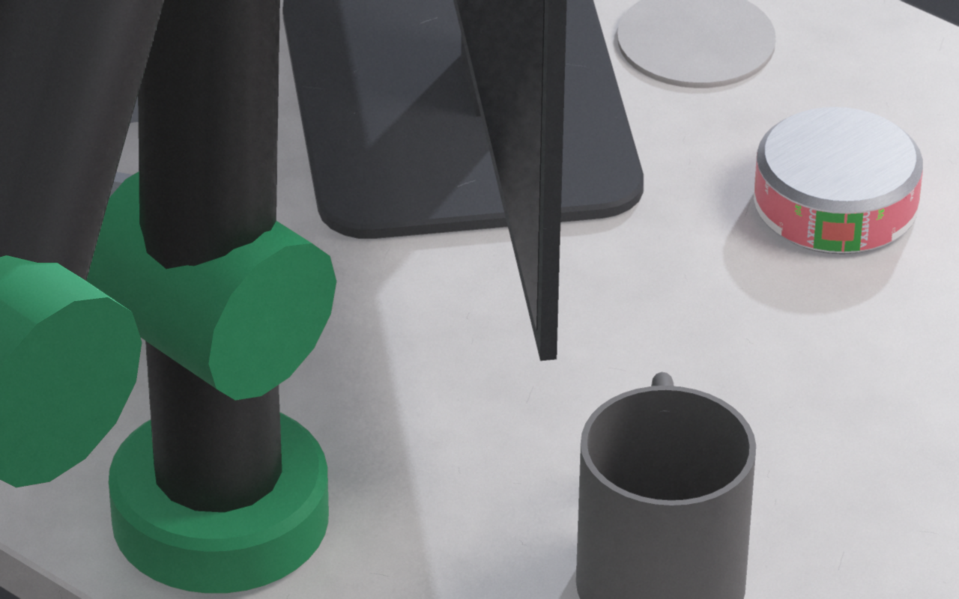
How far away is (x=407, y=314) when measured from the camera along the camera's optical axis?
1.866 m

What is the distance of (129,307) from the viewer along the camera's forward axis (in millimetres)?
1636

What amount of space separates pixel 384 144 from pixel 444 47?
90 mm

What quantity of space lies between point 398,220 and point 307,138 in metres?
0.085

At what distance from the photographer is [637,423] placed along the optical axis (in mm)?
1705

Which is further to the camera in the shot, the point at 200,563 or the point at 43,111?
the point at 200,563

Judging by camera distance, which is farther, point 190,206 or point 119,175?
point 119,175

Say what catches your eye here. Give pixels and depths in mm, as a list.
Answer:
- mug (670, 464): 1724 mm
- can (838, 180): 1892 mm

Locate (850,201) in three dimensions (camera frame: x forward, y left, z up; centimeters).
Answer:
(188.0, -18.7, 4.9)

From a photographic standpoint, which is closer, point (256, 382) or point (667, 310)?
point (256, 382)

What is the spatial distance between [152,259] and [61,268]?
0.921ft

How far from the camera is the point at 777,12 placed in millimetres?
2060

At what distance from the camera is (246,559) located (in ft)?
5.576

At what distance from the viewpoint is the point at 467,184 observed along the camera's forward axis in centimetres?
192.8

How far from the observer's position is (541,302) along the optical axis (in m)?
1.707

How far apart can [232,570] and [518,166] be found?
23.0 centimetres

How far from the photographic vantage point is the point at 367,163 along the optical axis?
1940 millimetres

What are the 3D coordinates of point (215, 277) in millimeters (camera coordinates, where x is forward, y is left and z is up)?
(1606, 113, 9)
